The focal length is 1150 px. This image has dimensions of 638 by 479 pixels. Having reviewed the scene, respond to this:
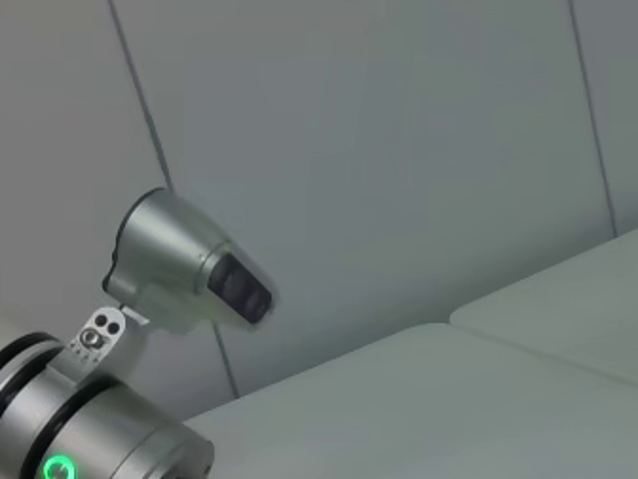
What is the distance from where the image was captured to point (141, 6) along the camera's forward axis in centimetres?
89.2

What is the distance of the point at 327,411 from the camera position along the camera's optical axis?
85.2cm

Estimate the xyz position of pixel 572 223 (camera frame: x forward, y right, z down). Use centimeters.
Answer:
(105.8, 23.6, -1.6)

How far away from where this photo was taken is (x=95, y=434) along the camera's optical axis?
1.472 ft

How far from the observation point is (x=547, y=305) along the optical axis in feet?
3.060

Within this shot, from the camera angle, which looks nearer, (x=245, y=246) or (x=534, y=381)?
(x=534, y=381)

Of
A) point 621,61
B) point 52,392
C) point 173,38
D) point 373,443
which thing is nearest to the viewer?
point 52,392

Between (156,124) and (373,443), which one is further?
(156,124)

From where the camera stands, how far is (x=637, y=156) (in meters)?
1.068

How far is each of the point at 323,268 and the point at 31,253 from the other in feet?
0.768

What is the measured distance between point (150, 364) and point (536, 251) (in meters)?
0.361

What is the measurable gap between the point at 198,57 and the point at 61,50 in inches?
3.96

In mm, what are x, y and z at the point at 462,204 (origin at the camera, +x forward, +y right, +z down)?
(1014, 127, -31)

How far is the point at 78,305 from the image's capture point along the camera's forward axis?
918 millimetres

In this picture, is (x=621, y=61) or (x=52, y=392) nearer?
(x=52, y=392)

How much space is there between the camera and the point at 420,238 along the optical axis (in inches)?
39.62

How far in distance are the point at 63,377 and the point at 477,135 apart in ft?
2.009

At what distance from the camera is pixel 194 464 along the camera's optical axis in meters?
0.457

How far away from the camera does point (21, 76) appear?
2.863 ft

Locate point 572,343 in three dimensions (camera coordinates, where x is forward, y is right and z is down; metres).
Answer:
(0.836, 0.187, 0.077)

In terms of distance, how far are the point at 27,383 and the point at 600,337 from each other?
19.30 inches

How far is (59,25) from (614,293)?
0.470 m

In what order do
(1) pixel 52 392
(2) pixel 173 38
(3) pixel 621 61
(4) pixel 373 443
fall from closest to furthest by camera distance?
(1) pixel 52 392 < (4) pixel 373 443 < (2) pixel 173 38 < (3) pixel 621 61
